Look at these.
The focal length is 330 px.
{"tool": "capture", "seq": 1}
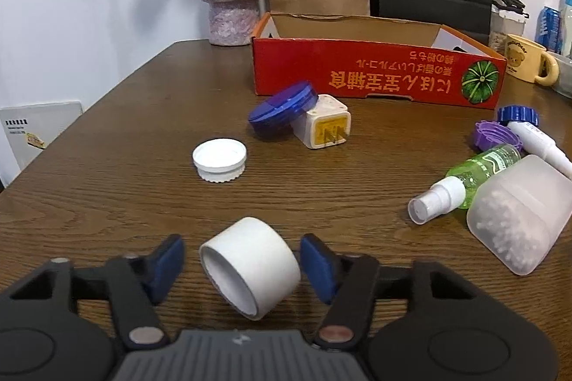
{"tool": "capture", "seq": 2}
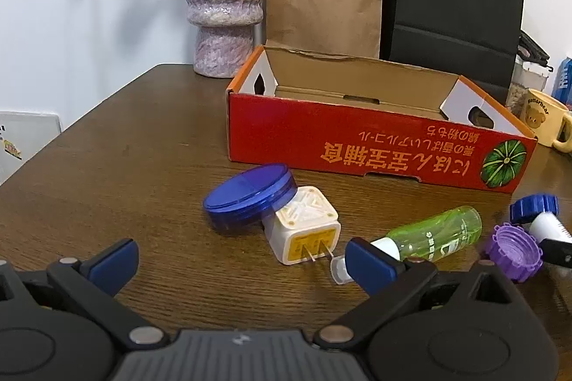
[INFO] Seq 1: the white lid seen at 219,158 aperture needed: 0.040m
